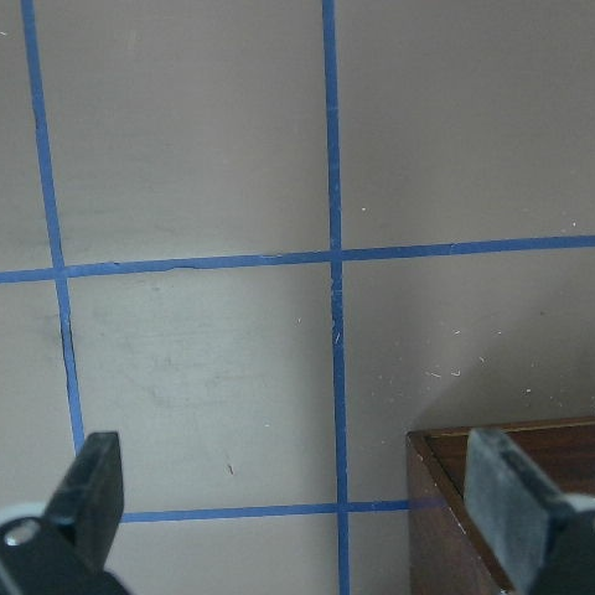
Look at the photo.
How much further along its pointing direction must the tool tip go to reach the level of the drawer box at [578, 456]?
11.0 inches
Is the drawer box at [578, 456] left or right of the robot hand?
Right
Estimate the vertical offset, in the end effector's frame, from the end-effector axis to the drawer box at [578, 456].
Down by 5.8 inches
